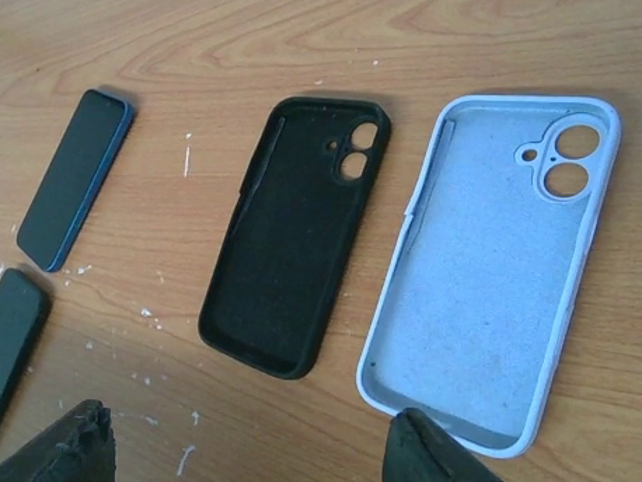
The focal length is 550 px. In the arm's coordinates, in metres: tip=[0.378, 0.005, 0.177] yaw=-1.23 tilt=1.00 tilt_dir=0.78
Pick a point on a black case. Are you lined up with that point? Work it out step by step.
Black case: at (296, 216)
Spot straight below the gripper: (481, 442)
Offset right in the image ~ -0.078 m
Offset up in the image ~ 0.119 m
Image right, in the arm's axes = (cos(yaw), sin(yaw)) = (cos(-1.23), sin(-1.23)) = (0.334, -0.942)
Image up, in the arm's axes = (-sin(yaw), cos(yaw)) = (0.942, 0.334)
Move = offset right * image right + offset up * image up = -0.078 * (0.334, -0.942) + 0.119 * (0.942, 0.334) = (0.086, 0.113) m
Target = tip + move = (0.378, 0.005) + (0.086, 0.113) = (0.464, 0.118) m
Distance to move = sqrt(0.086**2 + 0.113**2) = 0.142 m
Lined up (within 0.02 m)? 0.142 >= 0.02, so no
